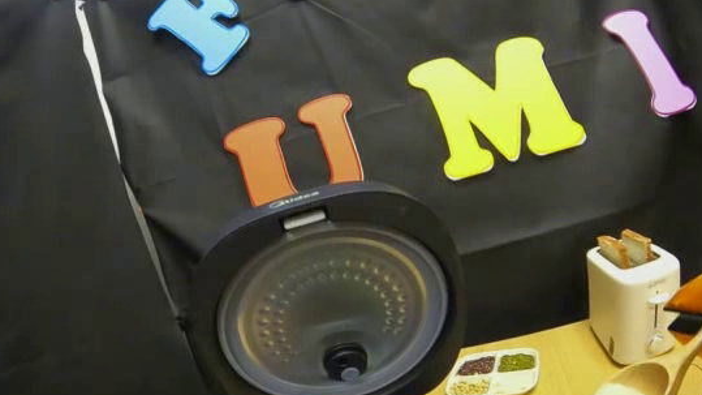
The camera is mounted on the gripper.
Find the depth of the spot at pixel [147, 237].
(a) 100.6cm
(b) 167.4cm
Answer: a
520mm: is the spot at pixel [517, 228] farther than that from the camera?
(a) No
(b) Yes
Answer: b
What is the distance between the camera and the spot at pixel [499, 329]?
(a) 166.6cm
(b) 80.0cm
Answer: b
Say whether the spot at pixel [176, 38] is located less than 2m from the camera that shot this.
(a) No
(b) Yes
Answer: b
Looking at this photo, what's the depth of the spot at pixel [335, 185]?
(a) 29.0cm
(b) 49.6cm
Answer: a
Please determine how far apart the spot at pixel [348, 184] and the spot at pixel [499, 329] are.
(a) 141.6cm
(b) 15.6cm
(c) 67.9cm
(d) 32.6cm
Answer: c
